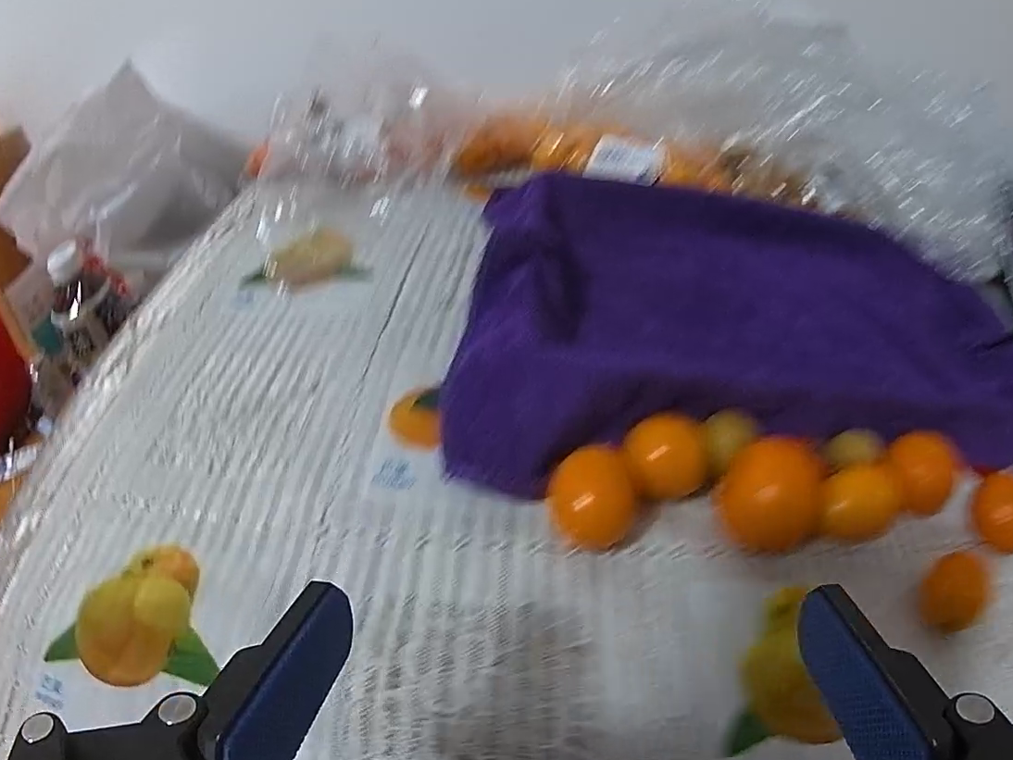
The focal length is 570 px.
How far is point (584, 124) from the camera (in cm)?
44.0
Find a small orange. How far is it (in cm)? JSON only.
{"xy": [592, 495], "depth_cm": 19.1}
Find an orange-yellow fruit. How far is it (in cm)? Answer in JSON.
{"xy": [767, 499], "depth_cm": 19.2}
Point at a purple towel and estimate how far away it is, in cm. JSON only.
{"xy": [618, 303], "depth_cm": 31.2}
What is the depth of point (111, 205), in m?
0.350
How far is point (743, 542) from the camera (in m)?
0.203
